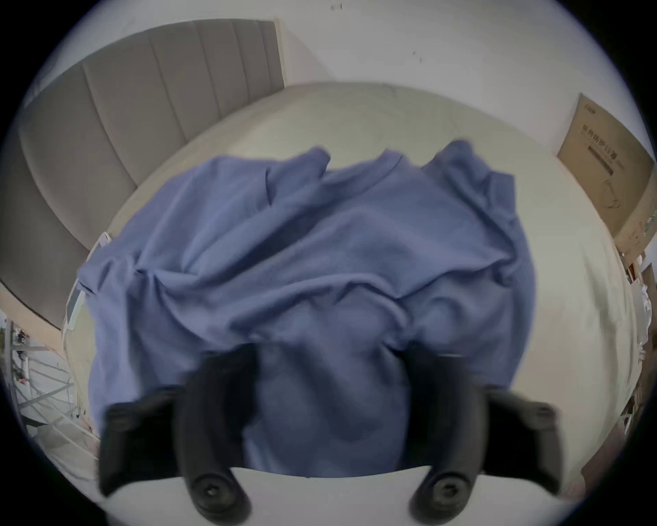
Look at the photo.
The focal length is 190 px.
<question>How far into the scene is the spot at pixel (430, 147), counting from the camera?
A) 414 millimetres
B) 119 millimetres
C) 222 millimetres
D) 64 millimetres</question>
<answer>C)</answer>
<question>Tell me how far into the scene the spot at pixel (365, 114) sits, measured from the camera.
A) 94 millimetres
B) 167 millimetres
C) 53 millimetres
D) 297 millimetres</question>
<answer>D)</answer>
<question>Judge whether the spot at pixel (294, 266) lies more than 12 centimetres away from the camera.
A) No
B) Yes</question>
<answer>B)</answer>
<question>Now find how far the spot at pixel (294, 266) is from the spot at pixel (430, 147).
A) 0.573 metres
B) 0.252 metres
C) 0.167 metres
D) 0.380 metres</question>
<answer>B)</answer>
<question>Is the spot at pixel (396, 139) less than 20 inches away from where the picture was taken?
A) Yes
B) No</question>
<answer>A)</answer>
